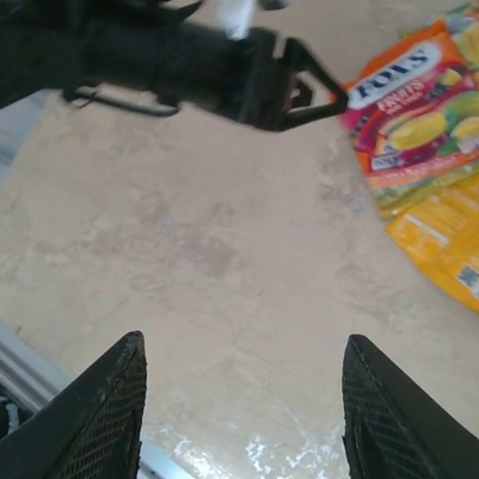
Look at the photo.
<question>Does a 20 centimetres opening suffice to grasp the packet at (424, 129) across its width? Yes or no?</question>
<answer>yes</answer>
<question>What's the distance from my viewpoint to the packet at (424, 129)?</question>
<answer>Maybe 43.4 centimetres.</answer>
